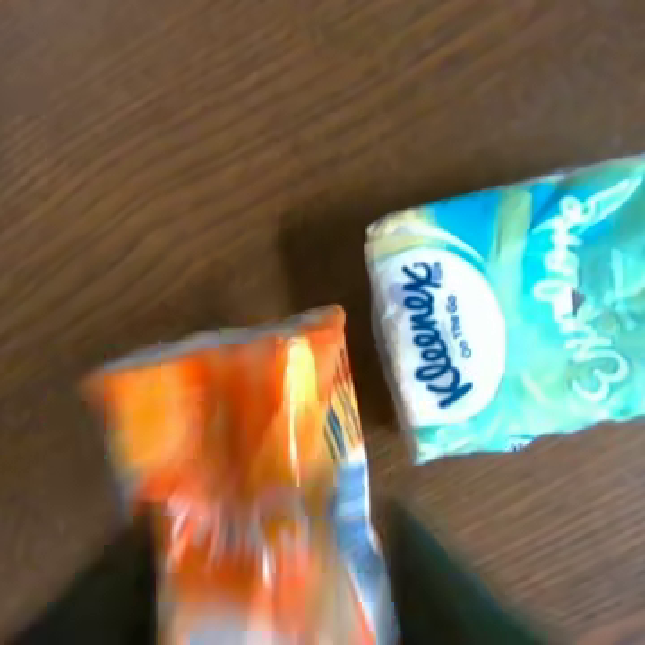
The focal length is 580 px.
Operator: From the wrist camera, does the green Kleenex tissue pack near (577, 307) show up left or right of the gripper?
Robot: The green Kleenex tissue pack near (577, 307)? right.
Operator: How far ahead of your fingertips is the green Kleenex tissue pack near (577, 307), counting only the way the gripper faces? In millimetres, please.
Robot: The green Kleenex tissue pack near (577, 307) is 39 millimetres ahead.
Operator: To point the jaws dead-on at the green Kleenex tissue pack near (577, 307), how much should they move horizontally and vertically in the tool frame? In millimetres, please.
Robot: The alignment correction needed for the green Kleenex tissue pack near (577, 307) in the tool frame is 63 millimetres right and 22 millimetres up.
